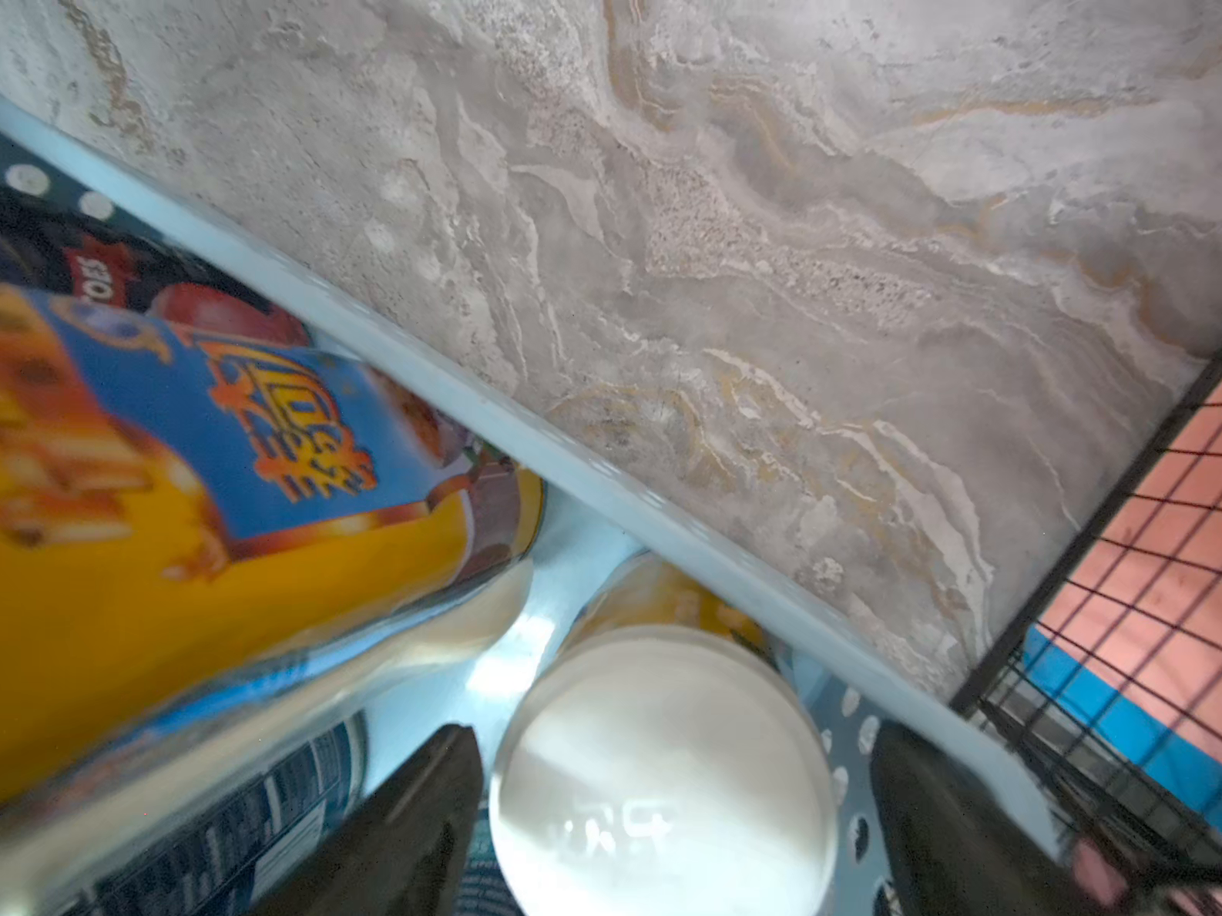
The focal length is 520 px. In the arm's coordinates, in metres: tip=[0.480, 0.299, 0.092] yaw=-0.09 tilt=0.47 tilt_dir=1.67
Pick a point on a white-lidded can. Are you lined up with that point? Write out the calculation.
White-lidded can: at (662, 800)
Where the gripper would land: (687, 751)
Offset right in the image ≈ -0.003 m
Offset up in the image ≈ 0.000 m
Image right, in the arm's axes = (cos(yaw), sin(yaw)) = (cos(-0.09), sin(-0.09)) = (0.996, -0.090)
Image up, in the arm's axes = (-sin(yaw), cos(yaw)) = (0.090, 0.996)
Move = offset right × image right + offset up × image up = -0.003 × (0.996, -0.090) + 0.000 × (0.090, 0.996) = (-0.003, 0.000) m
New position = tip + move = (0.480, 0.299) + (-0.003, 0.000) = (0.477, 0.299) m
Distance to move = √((-0.003)² + 0.000²) = 0.003 m
Lined up (within 0.02 m)? 0.003 < 0.02, so yes
